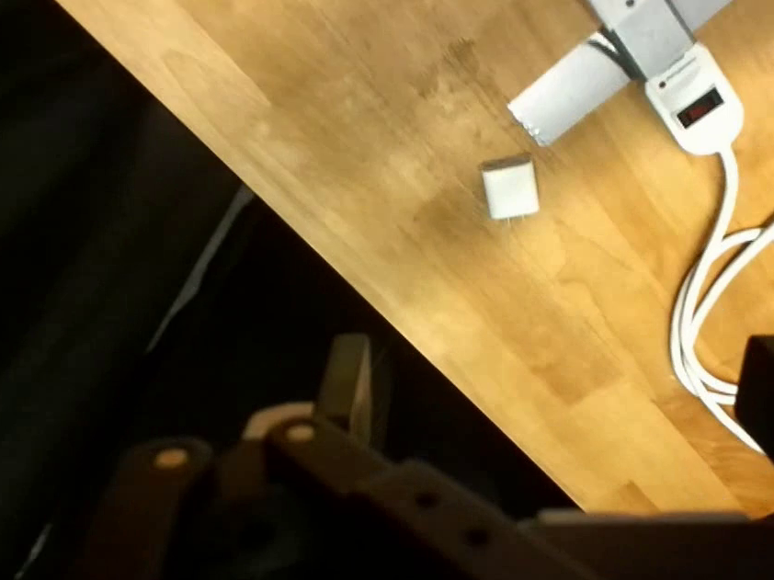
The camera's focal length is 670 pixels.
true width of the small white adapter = 0.042 m
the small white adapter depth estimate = 0.543 m
